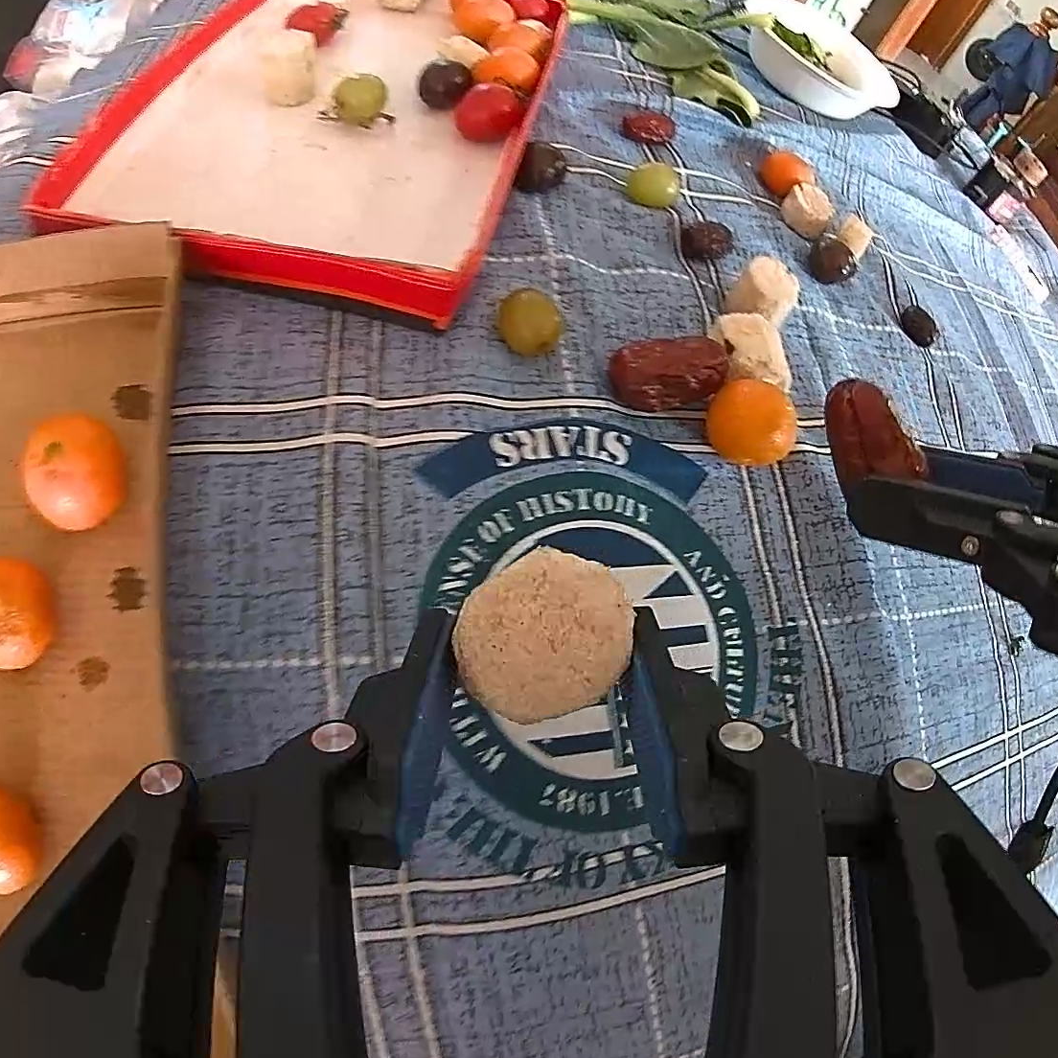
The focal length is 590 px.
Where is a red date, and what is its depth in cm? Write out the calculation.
Position in the image: (678, 372)
Edges: (666, 339), (670, 408)
Size in the image = √((670 - 666)² + (408 - 339)²) = 69 px
Real size ≈ 2.5 cm
Depth = focal length × real size / size in the image = 590 × 2.5 / 69 = 21.4 cm
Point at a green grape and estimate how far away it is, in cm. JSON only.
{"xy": [652, 186], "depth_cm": 26.2}
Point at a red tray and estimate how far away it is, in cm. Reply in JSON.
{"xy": [412, 290], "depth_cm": 19.0}
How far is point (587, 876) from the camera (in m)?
0.150
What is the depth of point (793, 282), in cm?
23.3
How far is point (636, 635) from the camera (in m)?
0.106
